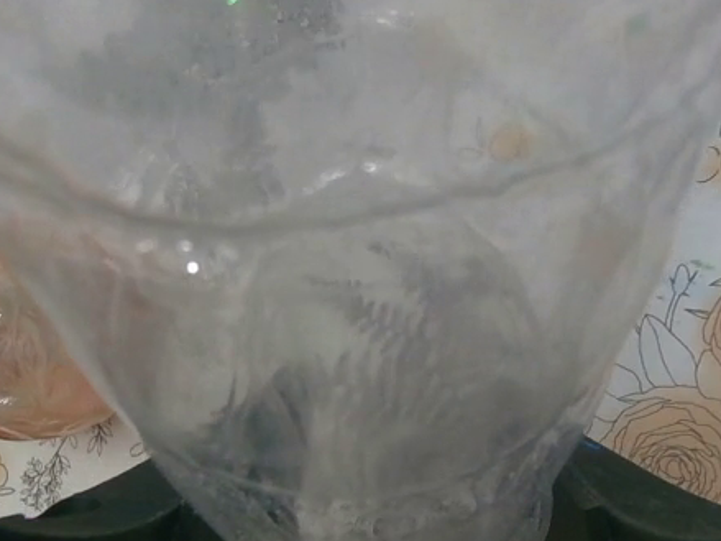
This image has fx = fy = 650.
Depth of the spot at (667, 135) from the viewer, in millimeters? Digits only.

168

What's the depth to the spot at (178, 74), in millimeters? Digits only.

208

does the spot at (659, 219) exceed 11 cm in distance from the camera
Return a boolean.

true

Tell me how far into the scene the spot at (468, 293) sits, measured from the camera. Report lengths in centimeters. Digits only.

17.7

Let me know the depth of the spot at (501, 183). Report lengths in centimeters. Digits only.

17.8

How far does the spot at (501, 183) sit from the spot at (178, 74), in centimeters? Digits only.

10.7

